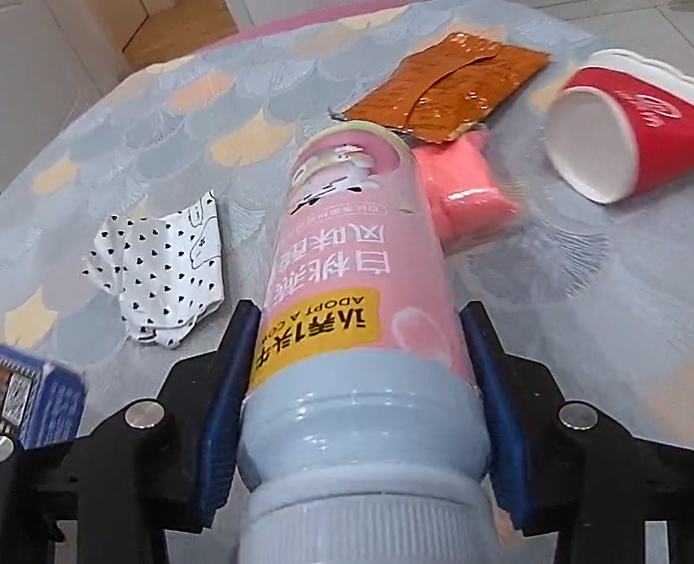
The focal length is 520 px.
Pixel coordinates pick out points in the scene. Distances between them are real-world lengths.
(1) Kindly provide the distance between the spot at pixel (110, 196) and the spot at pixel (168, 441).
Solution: 29.4 cm
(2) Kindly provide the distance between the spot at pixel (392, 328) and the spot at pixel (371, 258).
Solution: 1.9 cm
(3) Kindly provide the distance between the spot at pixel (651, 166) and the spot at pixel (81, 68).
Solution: 231.4 cm
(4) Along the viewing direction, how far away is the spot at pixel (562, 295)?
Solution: 18.8 cm
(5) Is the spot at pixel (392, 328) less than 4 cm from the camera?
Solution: nope
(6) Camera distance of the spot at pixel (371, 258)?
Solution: 10.6 cm
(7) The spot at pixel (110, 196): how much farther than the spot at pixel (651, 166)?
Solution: 15.7 cm
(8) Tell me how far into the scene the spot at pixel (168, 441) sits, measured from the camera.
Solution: 7.9 cm
